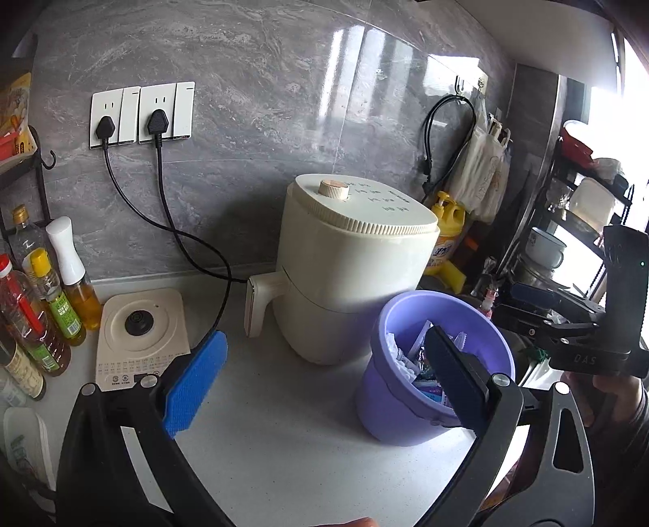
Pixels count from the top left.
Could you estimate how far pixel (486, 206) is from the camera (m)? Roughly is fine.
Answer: 0.60 m or so.
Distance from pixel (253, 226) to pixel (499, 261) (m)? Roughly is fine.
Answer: About 0.71 m.
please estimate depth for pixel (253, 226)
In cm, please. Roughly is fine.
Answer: Estimated at 45 cm.
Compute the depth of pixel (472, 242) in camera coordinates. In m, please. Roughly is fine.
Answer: The camera is 0.69 m from pixel (472, 242).
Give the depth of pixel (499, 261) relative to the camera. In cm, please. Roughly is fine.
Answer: Pixel (499, 261) sits about 64 cm away.
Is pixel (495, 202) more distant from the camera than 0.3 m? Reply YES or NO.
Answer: YES
